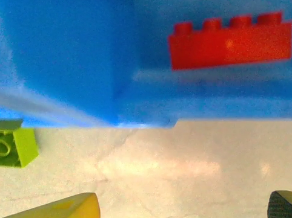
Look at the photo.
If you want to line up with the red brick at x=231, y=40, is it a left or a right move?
Right.
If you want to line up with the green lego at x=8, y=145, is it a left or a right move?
Left.
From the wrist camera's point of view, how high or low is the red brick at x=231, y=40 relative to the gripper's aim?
Up by 5.3 cm.
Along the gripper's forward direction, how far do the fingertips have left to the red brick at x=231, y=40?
5.9 cm.
